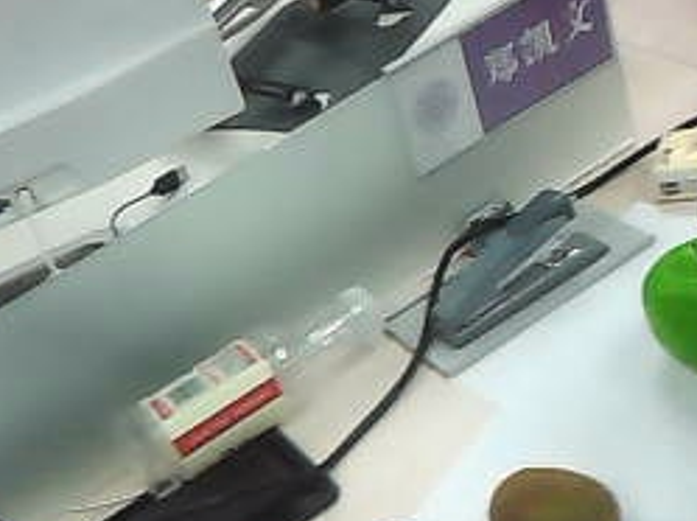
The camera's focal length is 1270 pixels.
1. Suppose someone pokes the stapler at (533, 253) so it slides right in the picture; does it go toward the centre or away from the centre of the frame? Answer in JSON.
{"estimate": "away from the centre"}
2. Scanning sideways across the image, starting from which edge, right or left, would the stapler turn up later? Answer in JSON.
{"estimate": "left"}
